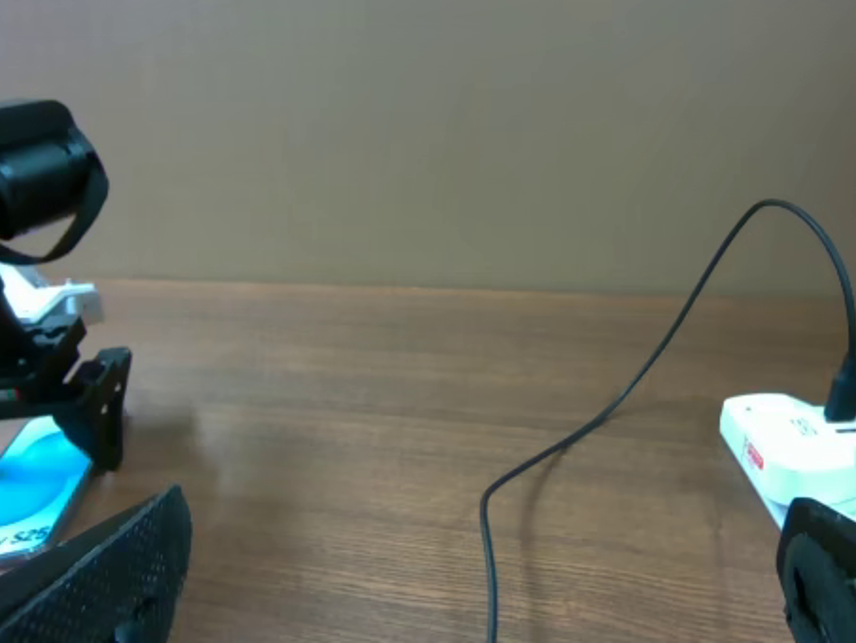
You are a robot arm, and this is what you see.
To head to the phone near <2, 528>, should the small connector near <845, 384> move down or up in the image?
Down
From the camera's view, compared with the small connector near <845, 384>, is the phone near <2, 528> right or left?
Left
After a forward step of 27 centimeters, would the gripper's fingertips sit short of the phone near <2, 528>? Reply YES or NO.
NO
